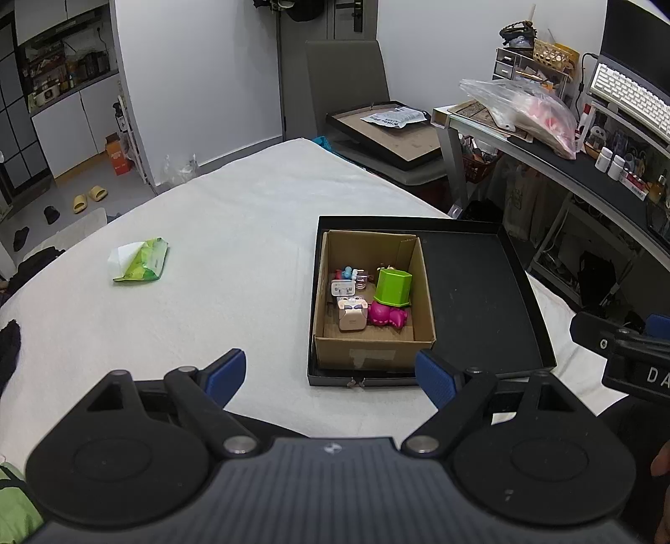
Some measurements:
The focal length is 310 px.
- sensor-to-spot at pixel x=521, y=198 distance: 757 millimeters
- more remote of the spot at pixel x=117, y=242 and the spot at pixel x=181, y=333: the spot at pixel x=117, y=242
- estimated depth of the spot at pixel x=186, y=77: 1209 millimeters
